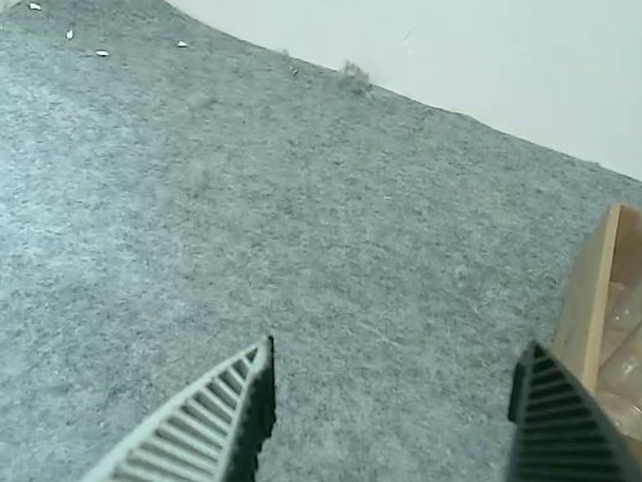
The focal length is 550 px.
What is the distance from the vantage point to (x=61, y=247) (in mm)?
324

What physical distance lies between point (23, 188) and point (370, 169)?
238mm

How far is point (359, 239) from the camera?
370mm

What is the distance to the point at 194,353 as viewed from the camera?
11.21 inches

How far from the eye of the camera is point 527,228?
1.341 feet

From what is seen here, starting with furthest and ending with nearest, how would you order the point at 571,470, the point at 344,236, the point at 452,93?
1. the point at 452,93
2. the point at 344,236
3. the point at 571,470

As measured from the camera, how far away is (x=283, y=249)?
35.0 cm

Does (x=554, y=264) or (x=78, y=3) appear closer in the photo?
(x=554, y=264)

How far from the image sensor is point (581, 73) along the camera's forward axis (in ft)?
1.550

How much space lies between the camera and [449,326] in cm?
33.2

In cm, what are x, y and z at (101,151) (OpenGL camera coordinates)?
(-15.3, 6.2, -39.4)

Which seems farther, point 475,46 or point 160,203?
point 475,46

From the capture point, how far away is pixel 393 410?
0.279m

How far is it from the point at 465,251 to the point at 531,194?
103 millimetres

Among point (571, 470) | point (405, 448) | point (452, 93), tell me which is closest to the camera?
point (571, 470)

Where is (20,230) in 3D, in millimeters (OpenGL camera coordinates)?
(-177, 6, -330)

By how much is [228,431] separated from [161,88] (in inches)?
16.37

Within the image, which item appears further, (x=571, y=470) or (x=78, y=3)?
(x=78, y=3)

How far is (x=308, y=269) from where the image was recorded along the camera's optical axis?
34.1 centimetres

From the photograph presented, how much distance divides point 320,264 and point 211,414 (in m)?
0.250

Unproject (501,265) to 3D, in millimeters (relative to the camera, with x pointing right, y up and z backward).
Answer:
(125, -17, -378)

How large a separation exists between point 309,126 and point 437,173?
111mm

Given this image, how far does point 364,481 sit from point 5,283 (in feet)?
0.706
